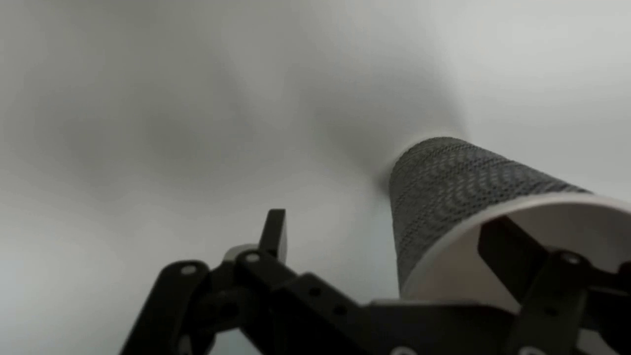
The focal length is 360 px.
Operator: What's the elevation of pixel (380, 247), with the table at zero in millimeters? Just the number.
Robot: 0
